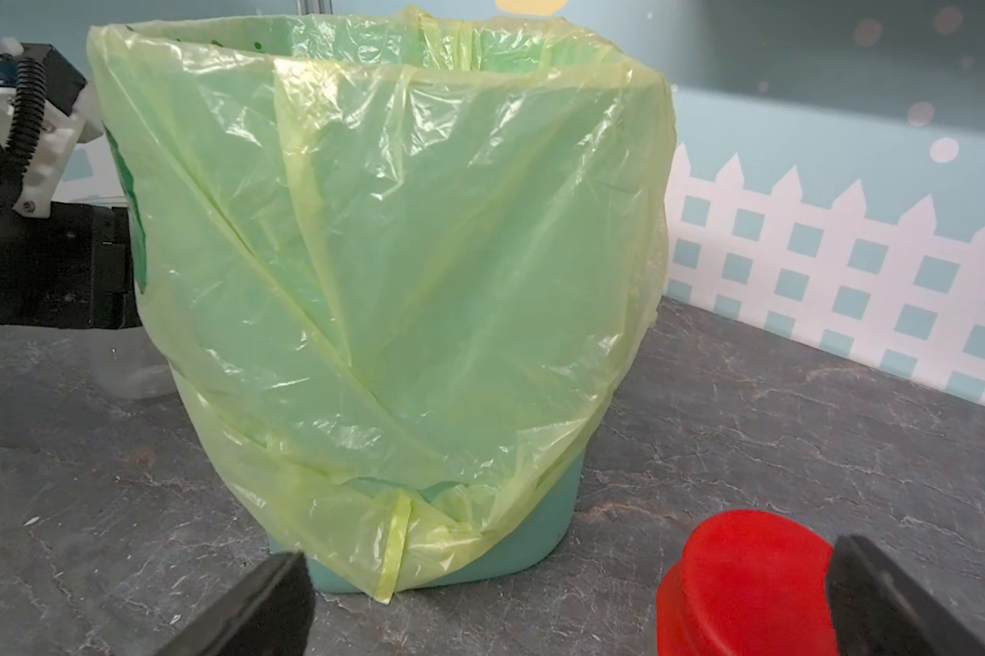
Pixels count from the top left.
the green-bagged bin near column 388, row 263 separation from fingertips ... 4.6 in
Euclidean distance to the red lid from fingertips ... 3.9 in
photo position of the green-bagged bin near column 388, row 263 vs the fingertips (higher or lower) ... higher
